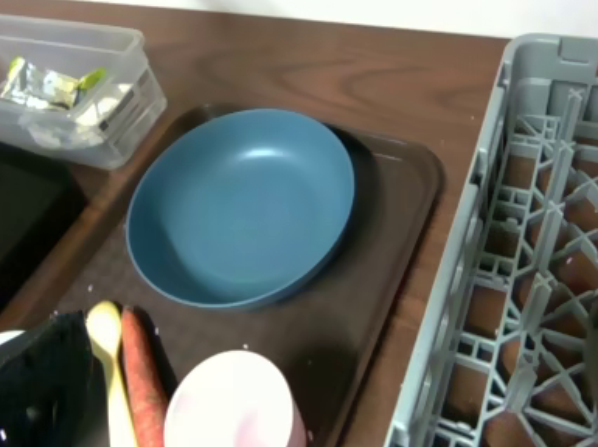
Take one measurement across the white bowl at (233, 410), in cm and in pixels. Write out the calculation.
Physical size ~ 7.4 cm
Edge pixels: (171, 400), (292, 400)
Size in pixels = 292 - 171 = 121 px
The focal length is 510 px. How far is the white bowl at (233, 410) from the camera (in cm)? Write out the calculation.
Distance = focal length * physical size / size in pixels = 510 * 7.4 / 121 = 31.2 cm
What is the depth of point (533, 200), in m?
0.42
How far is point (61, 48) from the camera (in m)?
0.61
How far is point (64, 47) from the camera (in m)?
0.60
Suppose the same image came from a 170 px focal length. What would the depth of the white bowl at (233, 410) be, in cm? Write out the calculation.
Distance = focal length * physical size / size in pixels = 170 * 7.4 / 121 = 10.4 cm
